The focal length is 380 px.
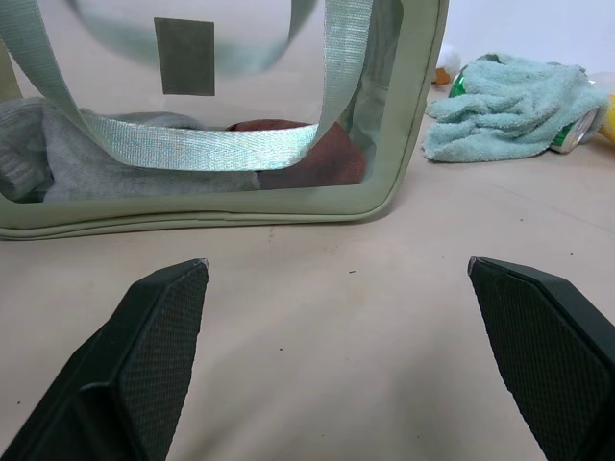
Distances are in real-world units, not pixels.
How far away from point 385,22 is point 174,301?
0.585 ft

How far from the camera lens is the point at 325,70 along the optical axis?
0.190 m

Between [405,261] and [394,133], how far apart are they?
0.077 m

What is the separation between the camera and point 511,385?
3.20 inches

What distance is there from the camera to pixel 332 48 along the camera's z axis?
184mm

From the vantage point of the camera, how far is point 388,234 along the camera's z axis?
25.1 centimetres

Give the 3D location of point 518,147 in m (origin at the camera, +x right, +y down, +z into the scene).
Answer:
(0.219, -0.085, 0.382)

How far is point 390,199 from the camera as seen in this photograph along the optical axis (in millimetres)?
257

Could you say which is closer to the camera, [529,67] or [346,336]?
[346,336]

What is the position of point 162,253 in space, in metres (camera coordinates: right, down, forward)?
(-0.079, 0.013, 0.214)

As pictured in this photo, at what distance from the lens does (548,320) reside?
6.9cm

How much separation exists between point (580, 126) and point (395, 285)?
33.7cm

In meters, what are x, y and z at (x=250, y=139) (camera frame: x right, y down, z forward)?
(-0.028, -0.048, 0.202)

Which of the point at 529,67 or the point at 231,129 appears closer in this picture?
the point at 231,129

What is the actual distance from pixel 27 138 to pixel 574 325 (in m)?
0.251

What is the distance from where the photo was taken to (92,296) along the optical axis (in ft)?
0.608

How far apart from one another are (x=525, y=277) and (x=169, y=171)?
0.606 feet

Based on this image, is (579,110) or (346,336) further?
(579,110)

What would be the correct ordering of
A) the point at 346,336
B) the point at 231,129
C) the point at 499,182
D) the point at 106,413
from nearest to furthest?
1. the point at 106,413
2. the point at 346,336
3. the point at 231,129
4. the point at 499,182

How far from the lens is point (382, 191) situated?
0.819ft

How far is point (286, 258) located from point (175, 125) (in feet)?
0.334

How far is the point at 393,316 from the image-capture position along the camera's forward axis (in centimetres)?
18.9

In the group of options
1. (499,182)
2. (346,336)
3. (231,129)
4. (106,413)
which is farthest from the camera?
(499,182)
